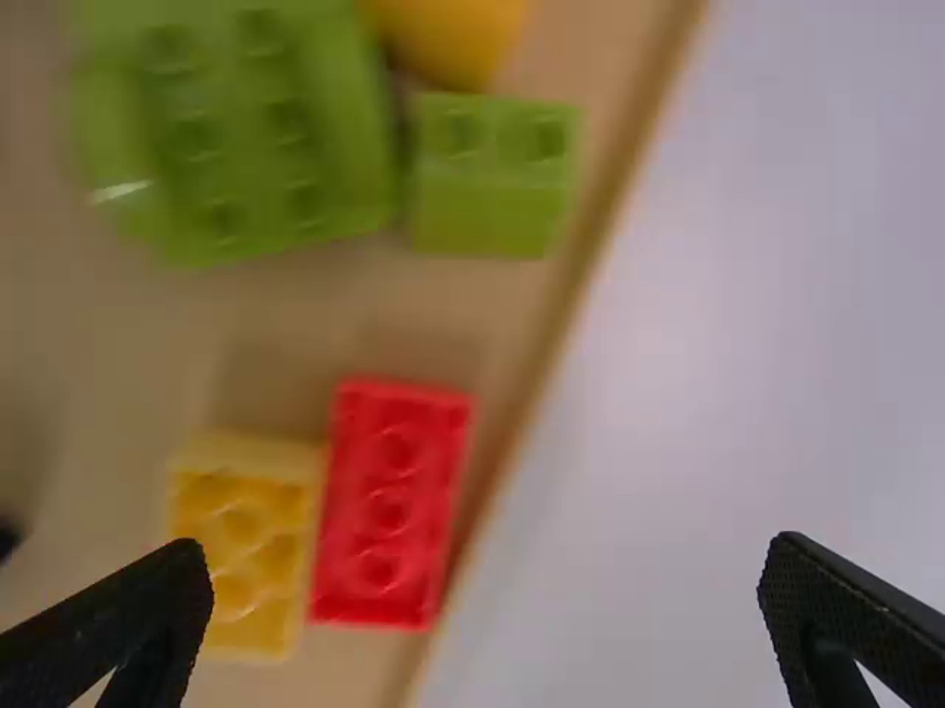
> Camera-to-red block at [393, 500] range?
A) 5.9 cm B) 3.7 cm C) 9.4 cm D) 14.9 cm
D
> From this photo, how wide is the small green block at [495, 179]?
A) 1.3 cm B) 2.1 cm C) 3.4 cm
C
> please estimate depth for the small green block at [495, 179]
A) 12.0 cm B) 22.2 cm
A
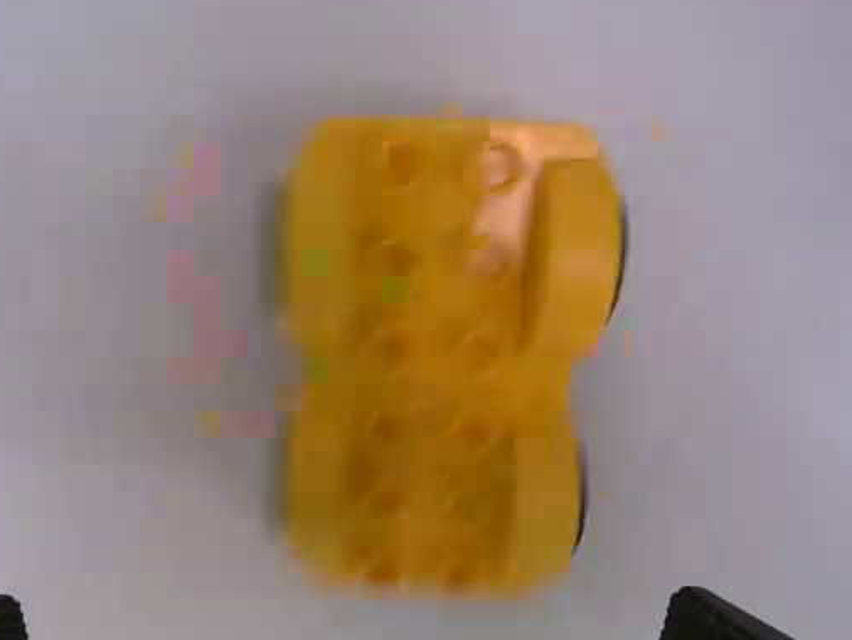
> Camera-to-yellow vehicle at [430, 368] range?
A) 11.7 cm B) 6.3 cm C) 3.4 cm D) 1.8 cm
A
> From this photo, how wide is the yellow vehicle at [430, 368]?
A) 2.5 cm B) 10.1 cm C) 5.0 cm
C
